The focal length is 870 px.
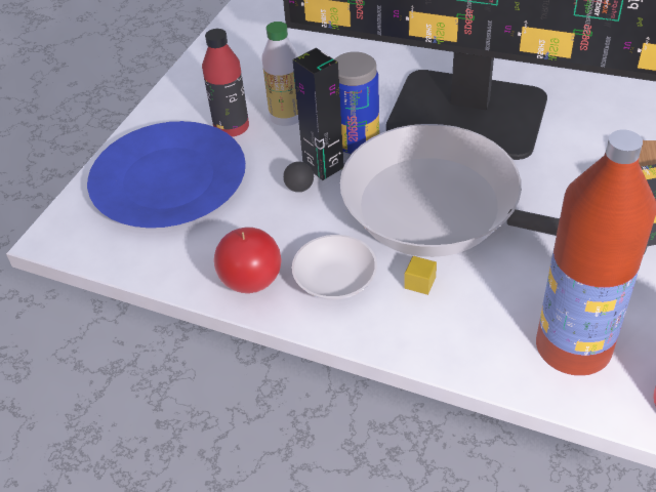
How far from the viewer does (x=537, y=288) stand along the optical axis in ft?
3.56

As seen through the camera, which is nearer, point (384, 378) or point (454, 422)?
point (384, 378)

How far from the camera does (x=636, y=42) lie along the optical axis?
3.753 feet

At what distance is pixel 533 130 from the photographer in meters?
1.27

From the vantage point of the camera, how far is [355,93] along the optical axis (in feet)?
3.90

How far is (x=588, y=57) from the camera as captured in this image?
118.3cm

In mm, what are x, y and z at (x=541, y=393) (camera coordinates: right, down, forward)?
(240, 165, 980)

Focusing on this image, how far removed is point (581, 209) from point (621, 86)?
59.7cm

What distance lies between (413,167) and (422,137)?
45 mm

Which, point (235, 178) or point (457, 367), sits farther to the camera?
point (235, 178)

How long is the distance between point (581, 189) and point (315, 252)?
39.5 centimetres

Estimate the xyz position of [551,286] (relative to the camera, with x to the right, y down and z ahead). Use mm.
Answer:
(239, 43, 932)

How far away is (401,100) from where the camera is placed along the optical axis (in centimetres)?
134.0

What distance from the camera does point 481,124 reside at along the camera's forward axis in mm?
1291

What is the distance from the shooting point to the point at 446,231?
1154mm

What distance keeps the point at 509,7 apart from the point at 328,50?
1.245ft

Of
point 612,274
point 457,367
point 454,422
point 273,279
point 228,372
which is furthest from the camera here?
point 228,372
